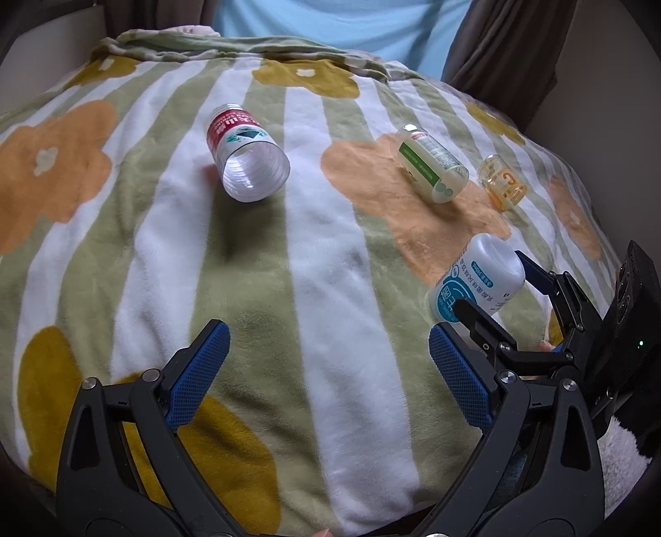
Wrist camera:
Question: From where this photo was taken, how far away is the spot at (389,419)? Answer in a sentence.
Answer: The distance between the lens and the spot at (389,419) is 142 millimeters.

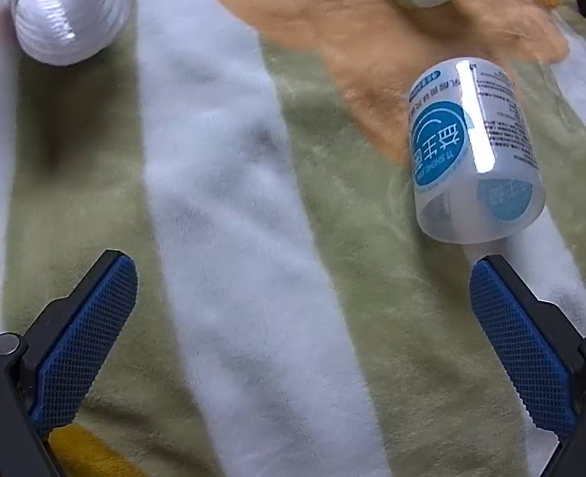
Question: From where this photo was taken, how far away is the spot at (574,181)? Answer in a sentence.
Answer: The distance between the lens and the spot at (574,181) is 222 millimeters.

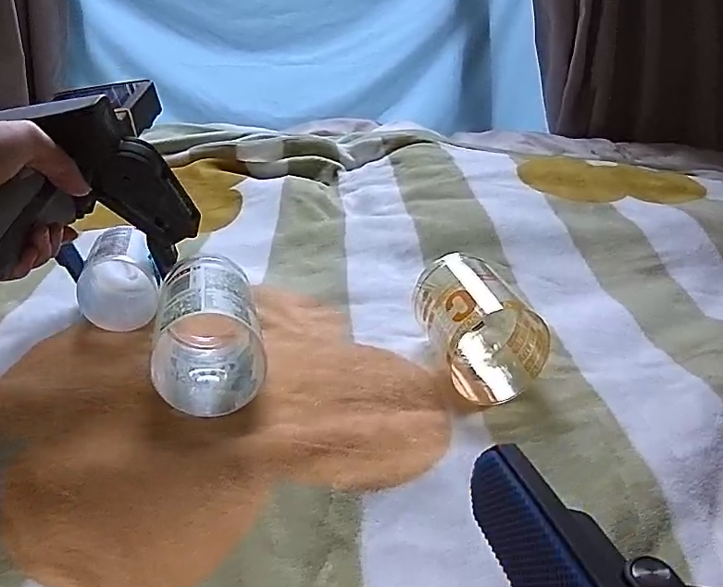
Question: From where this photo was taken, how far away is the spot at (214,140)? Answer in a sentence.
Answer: The distance between the lens and the spot at (214,140) is 750 millimeters.

